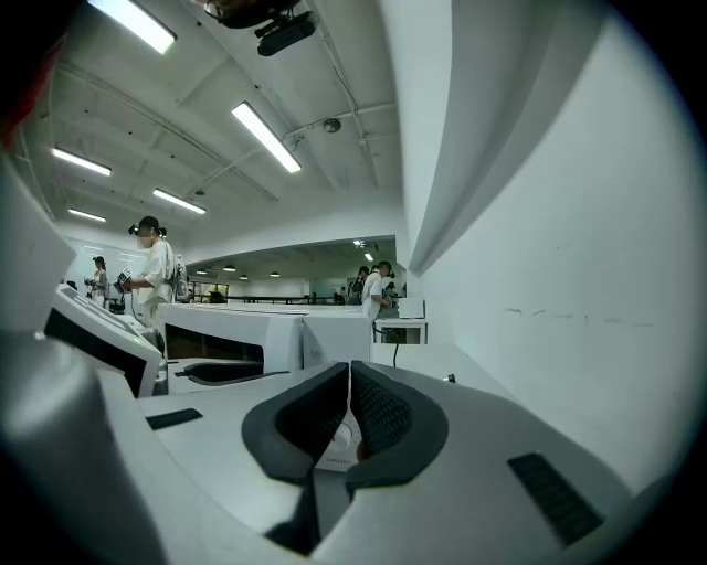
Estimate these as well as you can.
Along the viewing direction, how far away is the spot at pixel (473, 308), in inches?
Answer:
About 24.8 in.
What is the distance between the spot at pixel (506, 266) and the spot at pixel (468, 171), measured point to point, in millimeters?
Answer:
About 373 mm.
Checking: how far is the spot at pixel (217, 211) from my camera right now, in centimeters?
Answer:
About 394.3 cm.
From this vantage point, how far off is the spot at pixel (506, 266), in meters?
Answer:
About 0.388 m.
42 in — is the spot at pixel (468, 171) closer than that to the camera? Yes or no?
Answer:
Yes.
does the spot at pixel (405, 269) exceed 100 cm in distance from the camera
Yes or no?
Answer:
Yes.
